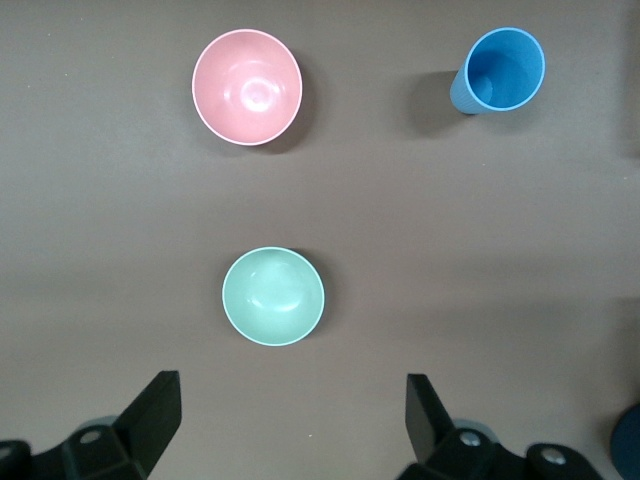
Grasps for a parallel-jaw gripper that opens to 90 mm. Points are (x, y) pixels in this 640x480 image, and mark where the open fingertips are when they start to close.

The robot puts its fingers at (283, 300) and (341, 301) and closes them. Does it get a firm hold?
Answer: Yes

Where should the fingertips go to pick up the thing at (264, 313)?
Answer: [[275, 297], [275, 348]]

